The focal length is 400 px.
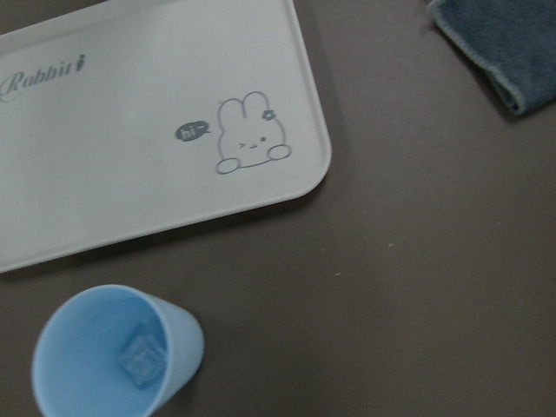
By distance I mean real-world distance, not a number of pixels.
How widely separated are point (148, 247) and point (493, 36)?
305mm

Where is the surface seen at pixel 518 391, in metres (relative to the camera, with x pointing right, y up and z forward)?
(0.149, -0.115, 0.249)

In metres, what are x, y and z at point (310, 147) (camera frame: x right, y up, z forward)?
(0.024, 0.046, 0.307)

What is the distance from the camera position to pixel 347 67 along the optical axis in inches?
12.68

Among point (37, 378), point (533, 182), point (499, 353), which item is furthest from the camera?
point (533, 182)

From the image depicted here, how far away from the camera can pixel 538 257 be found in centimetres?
26.7

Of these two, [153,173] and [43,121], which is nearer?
[153,173]

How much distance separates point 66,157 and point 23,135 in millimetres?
50

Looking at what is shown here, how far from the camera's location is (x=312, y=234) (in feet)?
0.95

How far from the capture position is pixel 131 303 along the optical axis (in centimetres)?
25.1

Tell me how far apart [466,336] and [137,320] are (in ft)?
0.72

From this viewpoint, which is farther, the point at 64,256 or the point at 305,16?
the point at 305,16

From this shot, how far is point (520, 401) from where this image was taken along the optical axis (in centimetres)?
24.7

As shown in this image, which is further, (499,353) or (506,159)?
(506,159)

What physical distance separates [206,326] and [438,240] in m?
0.17

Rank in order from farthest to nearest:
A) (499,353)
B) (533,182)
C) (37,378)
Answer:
(533,182)
(499,353)
(37,378)

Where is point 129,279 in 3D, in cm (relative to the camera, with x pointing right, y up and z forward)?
(-11.2, -5.4, 30.1)

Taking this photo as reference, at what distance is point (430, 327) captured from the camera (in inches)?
10.42

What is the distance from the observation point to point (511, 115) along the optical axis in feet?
0.96

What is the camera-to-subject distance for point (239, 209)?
29.5 cm

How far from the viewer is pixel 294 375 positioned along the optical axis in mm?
268

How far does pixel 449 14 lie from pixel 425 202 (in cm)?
15.2

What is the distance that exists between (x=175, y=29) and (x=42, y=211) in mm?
191
